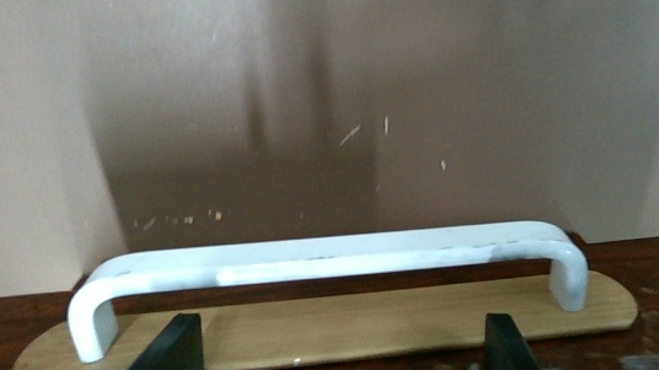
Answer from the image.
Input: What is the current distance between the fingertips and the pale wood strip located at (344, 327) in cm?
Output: 2.5 cm
